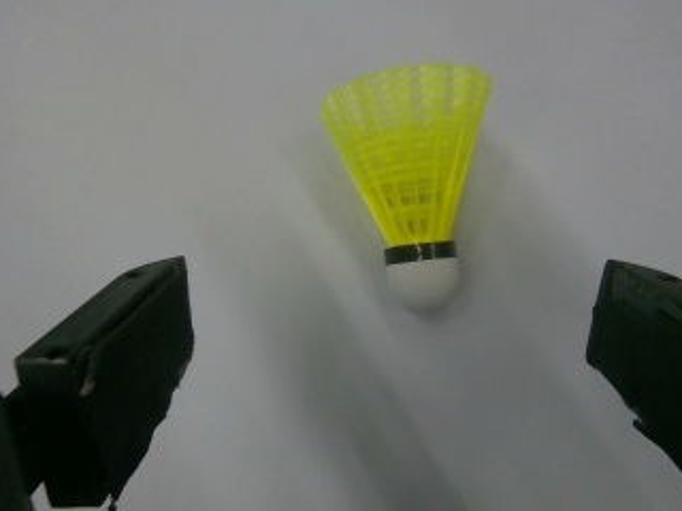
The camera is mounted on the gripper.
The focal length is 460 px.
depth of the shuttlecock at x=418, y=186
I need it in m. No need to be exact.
That's 0.16 m.
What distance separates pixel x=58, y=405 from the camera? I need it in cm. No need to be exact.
About 6 cm.
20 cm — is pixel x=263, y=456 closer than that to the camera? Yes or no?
yes
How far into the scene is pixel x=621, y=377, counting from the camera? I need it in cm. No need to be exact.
Somewhere near 8 cm.
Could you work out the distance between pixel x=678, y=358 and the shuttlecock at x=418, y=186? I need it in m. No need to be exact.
It's about 0.10 m.
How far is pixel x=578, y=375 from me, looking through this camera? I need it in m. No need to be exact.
That's 0.17 m.
